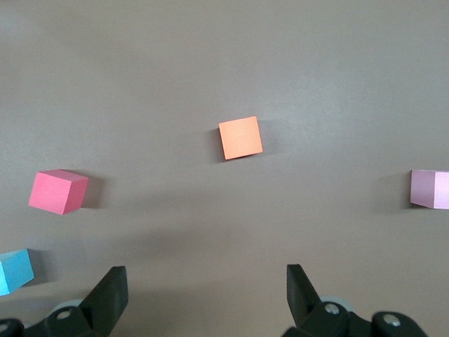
The orange block is positioned to the gripper's right.
Along the camera's viewing axis, the orange block is 17.3 in out.
In the gripper's frame, the orange block sits relative to its pointing line, up or down, at 3.2 in up.
